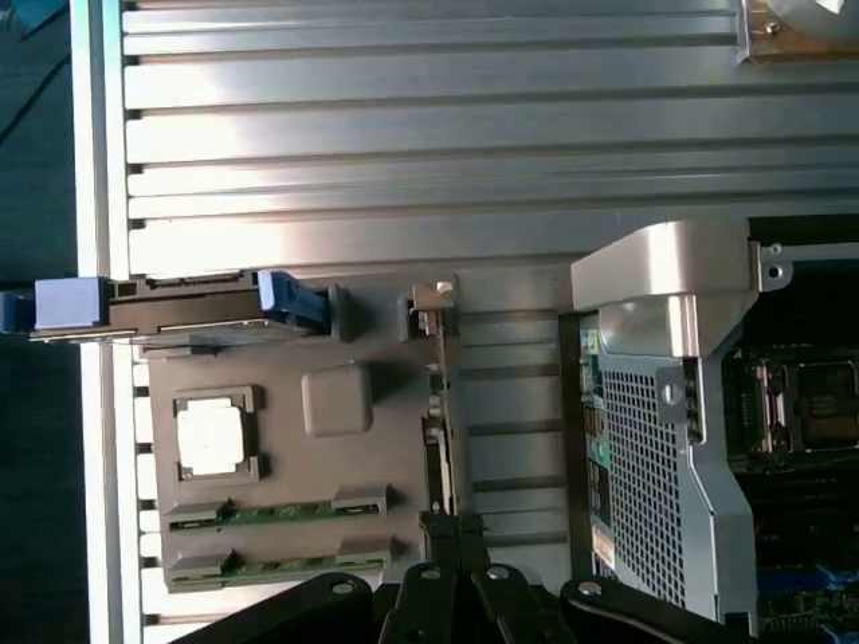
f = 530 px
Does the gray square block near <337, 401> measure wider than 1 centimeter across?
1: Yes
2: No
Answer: 1
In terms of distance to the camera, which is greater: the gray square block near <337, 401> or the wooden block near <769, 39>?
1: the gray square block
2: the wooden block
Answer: 2
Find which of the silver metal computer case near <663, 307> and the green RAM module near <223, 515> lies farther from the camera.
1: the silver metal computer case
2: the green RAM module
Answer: 2
